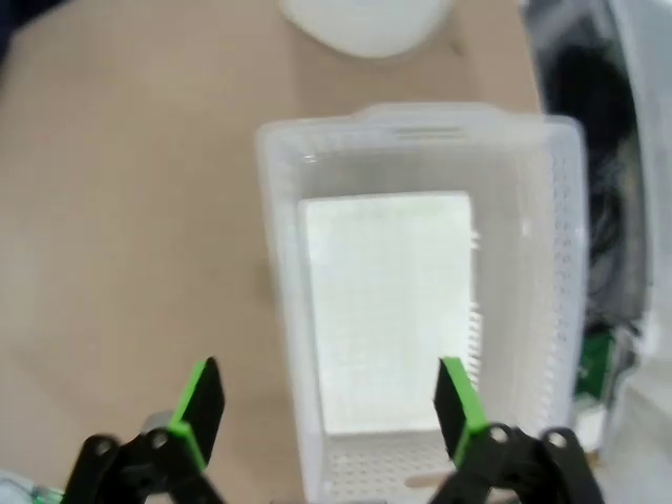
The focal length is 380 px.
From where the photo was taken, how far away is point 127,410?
33.2cm

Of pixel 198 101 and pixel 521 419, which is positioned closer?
pixel 198 101

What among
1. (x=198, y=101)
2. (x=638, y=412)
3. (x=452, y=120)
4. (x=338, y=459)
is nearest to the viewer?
(x=452, y=120)

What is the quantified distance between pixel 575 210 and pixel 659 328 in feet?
4.649

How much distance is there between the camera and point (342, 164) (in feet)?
0.952

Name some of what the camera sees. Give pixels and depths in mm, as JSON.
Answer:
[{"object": "paper", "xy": [390, 293], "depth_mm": 306}]

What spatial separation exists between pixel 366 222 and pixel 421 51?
14.9 centimetres

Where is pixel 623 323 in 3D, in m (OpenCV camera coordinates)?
(1.064, 0.233, 1.117)

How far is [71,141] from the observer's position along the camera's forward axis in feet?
0.938

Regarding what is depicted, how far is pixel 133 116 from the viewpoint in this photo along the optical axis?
28.3 centimetres

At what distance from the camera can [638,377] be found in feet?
3.598

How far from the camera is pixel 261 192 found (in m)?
0.295

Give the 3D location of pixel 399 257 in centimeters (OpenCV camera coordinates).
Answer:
(5.0, -0.3, 30.1)

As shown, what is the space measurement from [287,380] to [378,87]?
0.258m

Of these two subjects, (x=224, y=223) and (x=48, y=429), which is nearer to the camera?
(x=224, y=223)

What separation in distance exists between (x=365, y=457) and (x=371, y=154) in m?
0.262

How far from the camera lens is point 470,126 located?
8.86 inches

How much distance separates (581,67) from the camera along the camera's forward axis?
101.4 cm
